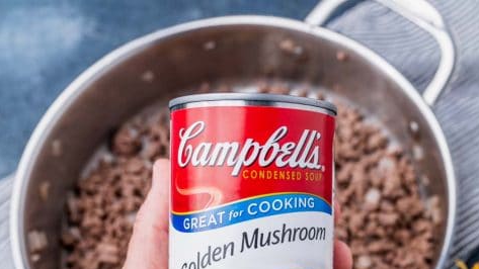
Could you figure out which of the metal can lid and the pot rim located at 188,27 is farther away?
The pot rim

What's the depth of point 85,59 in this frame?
About 62.1 cm

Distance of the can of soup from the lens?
About 35.8 cm

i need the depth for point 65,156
About 55.0 cm

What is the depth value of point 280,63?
About 58.5 cm

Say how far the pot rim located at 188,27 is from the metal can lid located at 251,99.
About 20.4 cm

